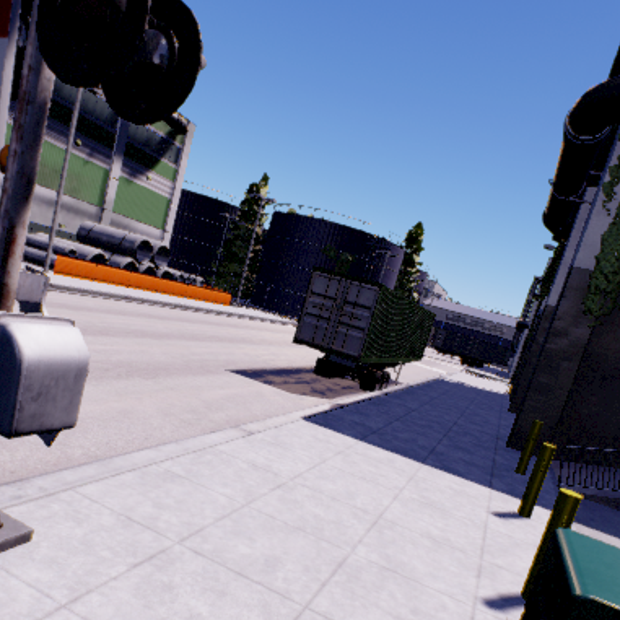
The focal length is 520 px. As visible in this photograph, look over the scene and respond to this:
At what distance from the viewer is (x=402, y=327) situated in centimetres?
1979

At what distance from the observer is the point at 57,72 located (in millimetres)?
3104

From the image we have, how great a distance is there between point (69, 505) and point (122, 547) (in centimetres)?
80

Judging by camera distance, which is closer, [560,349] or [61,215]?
[560,349]

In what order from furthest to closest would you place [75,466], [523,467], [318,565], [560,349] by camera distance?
[560,349] → [523,467] → [75,466] → [318,565]

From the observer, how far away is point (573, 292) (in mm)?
13567

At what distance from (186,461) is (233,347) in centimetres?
1472

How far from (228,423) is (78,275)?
24.2 metres

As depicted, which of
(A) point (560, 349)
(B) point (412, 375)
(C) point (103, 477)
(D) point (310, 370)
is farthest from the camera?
(B) point (412, 375)

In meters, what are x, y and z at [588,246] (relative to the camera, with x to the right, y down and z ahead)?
(6.96, -1.45, 13.57)

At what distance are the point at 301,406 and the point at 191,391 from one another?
9.93 feet

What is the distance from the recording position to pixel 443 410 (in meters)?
17.3

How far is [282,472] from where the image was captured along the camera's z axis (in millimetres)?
6790

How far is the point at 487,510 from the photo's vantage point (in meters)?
7.61

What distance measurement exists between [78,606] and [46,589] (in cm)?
27

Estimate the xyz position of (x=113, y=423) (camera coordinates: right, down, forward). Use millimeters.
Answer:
(-3009, 1776, 7708)

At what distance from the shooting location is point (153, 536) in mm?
4255

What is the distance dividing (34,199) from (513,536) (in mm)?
39129

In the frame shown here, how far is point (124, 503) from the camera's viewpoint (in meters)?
4.71

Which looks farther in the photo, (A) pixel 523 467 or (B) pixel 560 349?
(B) pixel 560 349

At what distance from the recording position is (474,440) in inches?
526

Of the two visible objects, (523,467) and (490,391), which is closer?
(523,467)

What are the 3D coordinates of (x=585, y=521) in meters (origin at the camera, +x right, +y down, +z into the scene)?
(4.75, 3.70, 8.61)
